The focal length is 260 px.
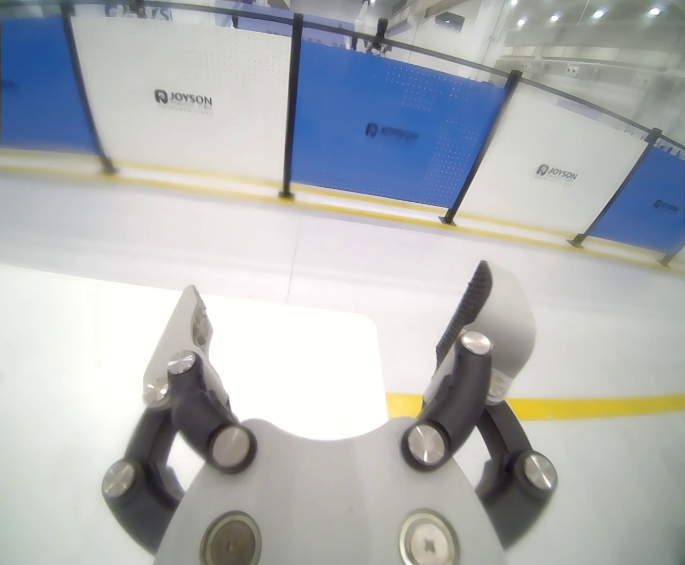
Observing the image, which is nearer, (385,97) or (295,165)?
(385,97)

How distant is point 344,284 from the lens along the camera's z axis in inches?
58.66

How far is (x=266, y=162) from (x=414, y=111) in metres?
1.144

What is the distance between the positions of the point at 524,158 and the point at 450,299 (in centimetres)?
140.7

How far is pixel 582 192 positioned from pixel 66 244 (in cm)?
382.1

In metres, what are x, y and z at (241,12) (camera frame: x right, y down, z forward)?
(-0.570, -1.506, 1.407)

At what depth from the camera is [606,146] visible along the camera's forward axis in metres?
1.887

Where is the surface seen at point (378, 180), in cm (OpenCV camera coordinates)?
(31.9, -72.8, 207.5)

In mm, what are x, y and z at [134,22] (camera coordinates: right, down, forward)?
(-1234, -1495, 1387)

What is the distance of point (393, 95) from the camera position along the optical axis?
66.87 inches

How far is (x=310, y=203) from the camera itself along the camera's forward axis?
6.697 ft

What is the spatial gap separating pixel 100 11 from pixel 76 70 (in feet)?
1.438

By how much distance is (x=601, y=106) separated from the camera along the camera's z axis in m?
1.737

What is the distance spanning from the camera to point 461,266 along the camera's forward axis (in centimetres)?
179.0

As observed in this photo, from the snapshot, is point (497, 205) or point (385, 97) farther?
point (497, 205)

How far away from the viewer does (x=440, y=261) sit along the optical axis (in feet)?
5.856

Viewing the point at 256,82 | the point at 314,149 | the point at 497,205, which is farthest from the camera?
the point at 497,205

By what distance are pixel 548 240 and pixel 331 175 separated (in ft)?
6.776

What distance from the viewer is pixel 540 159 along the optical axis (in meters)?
1.974

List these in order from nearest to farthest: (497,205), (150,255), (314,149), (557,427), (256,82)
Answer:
(557,427) → (150,255) → (256,82) → (314,149) → (497,205)

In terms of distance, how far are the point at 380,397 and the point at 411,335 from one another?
985 mm

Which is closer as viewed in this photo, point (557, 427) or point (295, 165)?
point (557, 427)

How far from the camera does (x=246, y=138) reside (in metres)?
1.868
